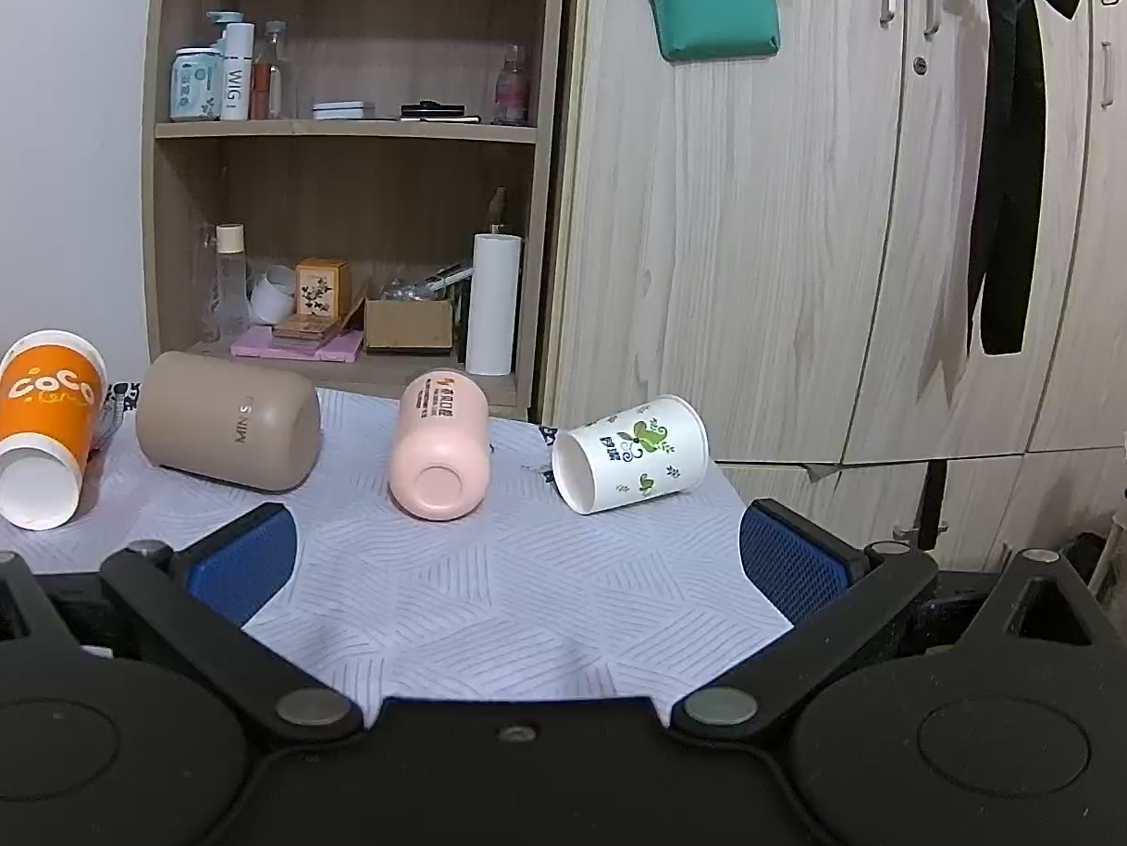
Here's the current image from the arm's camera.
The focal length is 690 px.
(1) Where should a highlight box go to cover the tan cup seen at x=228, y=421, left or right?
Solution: Left
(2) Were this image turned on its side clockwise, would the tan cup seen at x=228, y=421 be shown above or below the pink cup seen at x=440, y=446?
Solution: Above
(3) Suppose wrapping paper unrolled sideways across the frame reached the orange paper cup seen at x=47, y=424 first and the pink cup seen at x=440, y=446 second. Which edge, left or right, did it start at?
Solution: Left
